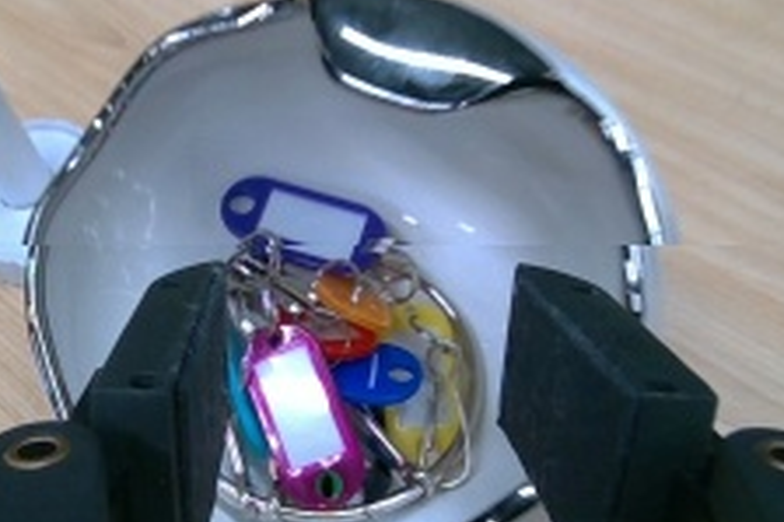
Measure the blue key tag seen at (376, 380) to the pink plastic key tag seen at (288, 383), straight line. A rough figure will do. 2 cm or so.
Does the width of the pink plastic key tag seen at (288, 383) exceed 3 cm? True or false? false
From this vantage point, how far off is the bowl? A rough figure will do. 14 cm or so.
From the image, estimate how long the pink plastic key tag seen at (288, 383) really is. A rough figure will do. 4 cm.
